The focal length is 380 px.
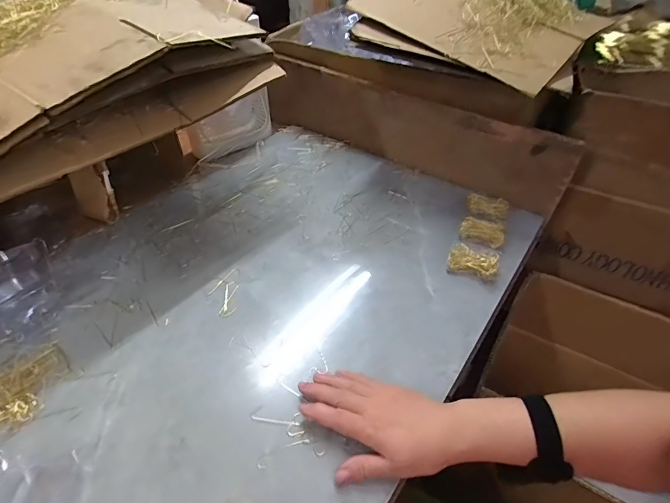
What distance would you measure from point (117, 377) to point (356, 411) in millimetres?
281

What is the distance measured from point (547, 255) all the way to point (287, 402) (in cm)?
61.9

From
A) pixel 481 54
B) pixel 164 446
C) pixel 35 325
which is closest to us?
pixel 164 446

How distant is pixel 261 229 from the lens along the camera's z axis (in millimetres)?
652

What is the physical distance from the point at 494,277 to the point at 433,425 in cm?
27.8

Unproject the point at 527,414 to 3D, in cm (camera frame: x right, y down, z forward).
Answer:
(18.1, 15.3, 35.8)

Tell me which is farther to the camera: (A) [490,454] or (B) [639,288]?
(B) [639,288]

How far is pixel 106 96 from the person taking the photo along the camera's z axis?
0.452 m

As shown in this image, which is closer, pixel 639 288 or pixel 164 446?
pixel 164 446

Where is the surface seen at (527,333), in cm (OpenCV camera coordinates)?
(39.7, 16.9, 78.4)

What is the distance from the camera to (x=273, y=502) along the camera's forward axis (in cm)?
35.3

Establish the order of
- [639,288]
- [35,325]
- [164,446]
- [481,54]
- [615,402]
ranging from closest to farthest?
1. [615,402]
2. [164,446]
3. [35,325]
4. [481,54]
5. [639,288]

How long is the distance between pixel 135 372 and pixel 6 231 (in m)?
0.352

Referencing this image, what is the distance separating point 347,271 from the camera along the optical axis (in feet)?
1.878

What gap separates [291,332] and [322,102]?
1.898 feet

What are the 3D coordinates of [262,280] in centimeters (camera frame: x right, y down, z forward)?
(-10.8, 4.3, 56.5)

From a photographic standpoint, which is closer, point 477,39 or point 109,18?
point 109,18

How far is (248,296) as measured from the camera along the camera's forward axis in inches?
21.21

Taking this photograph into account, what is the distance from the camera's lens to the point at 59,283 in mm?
544

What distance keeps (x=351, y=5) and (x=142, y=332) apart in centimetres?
61.8

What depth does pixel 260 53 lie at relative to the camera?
1.961ft

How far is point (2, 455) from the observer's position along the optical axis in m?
0.382

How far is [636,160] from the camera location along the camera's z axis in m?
0.640
